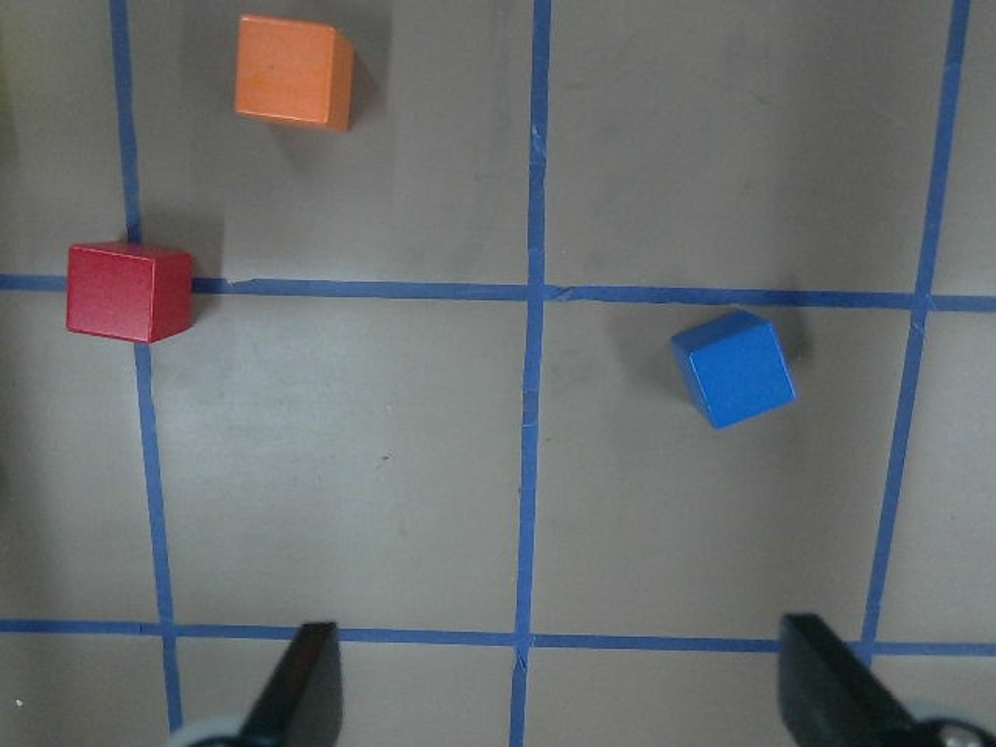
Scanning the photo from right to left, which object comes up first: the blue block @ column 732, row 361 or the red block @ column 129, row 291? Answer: the blue block
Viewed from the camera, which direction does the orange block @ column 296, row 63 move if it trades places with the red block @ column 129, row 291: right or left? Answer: left
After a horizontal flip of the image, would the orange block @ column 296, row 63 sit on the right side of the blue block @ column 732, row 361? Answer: yes
